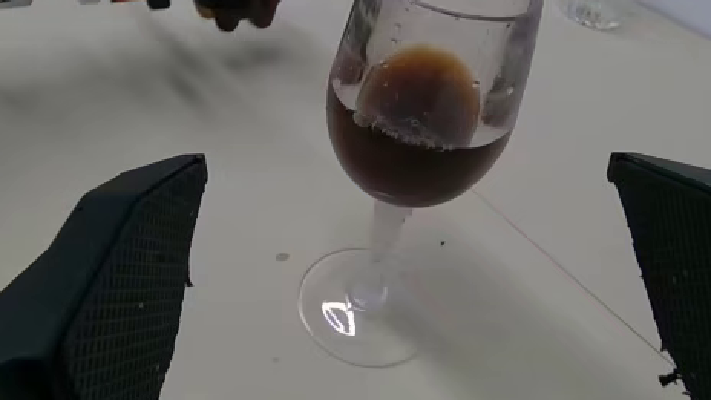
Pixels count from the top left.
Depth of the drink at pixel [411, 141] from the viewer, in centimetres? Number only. 19.2
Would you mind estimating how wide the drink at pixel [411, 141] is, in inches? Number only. 2.1
